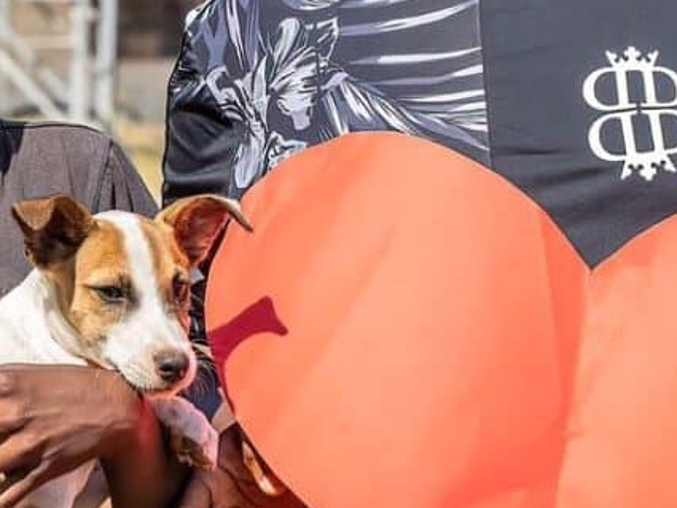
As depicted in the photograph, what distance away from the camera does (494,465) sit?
2.51 m

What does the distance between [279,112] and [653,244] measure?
50 centimetres

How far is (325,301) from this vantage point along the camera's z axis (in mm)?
2638

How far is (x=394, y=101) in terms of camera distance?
8.75 feet

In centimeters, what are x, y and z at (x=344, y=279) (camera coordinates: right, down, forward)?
(1, 3, 264)

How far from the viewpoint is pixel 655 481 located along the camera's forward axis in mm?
2502

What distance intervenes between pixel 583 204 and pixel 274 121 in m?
0.41

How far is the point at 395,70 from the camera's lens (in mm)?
2676

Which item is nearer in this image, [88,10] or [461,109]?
[461,109]

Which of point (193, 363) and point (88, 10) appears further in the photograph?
point (88, 10)

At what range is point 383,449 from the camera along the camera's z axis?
2535 mm

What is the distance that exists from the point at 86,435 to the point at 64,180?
44 cm

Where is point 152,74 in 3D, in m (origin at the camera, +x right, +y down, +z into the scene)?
(-2.64, -2.55, 31.32)

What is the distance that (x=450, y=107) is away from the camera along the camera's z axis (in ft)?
8.65

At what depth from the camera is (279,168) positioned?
8.82 feet

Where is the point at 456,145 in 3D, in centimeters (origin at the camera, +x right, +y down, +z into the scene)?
(14, -13, 263)

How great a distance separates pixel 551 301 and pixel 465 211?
143mm

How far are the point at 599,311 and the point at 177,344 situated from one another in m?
0.50

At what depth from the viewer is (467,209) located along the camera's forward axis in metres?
2.56

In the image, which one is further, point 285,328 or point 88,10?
point 88,10

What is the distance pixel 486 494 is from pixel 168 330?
432 millimetres
